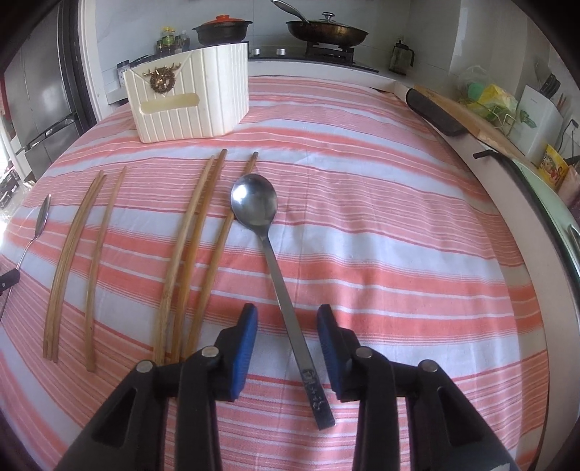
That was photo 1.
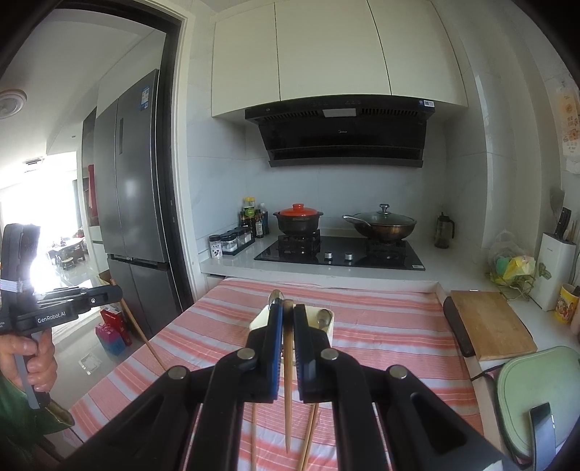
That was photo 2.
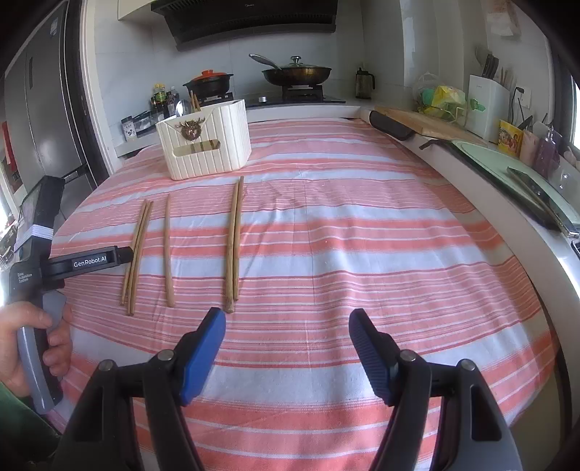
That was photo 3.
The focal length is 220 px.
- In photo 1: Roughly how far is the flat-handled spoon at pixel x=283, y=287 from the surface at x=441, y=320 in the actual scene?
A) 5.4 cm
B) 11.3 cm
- B) 11.3 cm
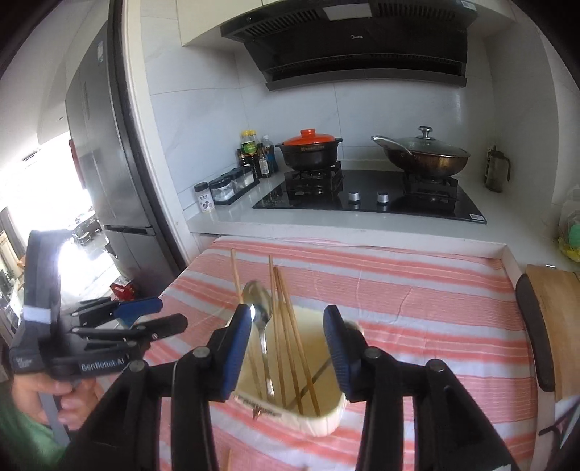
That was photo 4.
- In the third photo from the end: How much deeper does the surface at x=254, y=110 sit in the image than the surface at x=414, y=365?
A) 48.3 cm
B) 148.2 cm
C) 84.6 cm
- A) 48.3 cm
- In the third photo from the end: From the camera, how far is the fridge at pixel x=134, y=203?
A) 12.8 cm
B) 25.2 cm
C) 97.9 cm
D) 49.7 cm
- C) 97.9 cm
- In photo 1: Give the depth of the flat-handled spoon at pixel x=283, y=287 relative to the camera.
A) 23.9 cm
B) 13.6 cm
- B) 13.6 cm
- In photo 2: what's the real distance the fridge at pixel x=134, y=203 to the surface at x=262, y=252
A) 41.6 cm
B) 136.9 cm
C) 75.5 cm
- C) 75.5 cm
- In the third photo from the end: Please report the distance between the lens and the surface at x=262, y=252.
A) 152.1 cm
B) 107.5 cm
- B) 107.5 cm
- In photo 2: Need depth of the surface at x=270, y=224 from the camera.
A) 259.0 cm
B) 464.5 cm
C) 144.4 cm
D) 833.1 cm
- C) 144.4 cm
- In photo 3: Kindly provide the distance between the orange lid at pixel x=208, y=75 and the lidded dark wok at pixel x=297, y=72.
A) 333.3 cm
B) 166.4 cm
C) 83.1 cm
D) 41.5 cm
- D) 41.5 cm
